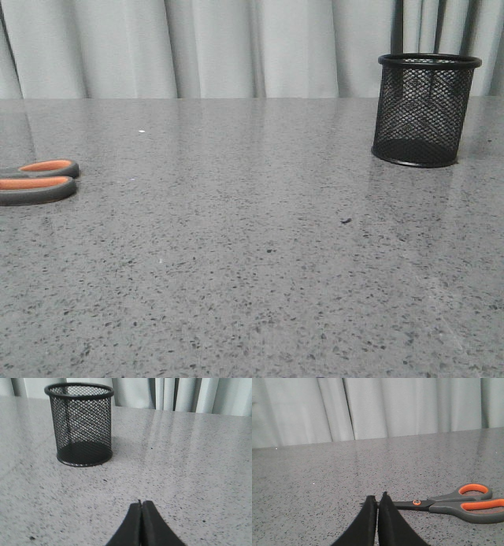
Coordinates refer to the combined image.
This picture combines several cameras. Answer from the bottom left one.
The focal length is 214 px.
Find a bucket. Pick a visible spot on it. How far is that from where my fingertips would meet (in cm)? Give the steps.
Where the fingertips would meet: pixel (143, 518), depth ≈ 11.7 cm
Bucket: pixel (81, 424), depth ≈ 26.8 cm
Ahead = object depth - fingertip depth = 26.8 - 11.7 = 15.1 cm
Right of the fingertips ≈ -7.6 cm
Down from the fingertips ≈ -7.6 cm
Straight-line distance = √(ahead² + right² + down²) = √(15.1² + (-7.6)² + (-7.6)²) = 18.5 cm
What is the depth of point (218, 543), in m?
0.20
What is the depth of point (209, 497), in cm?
25.4
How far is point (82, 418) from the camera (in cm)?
26.4
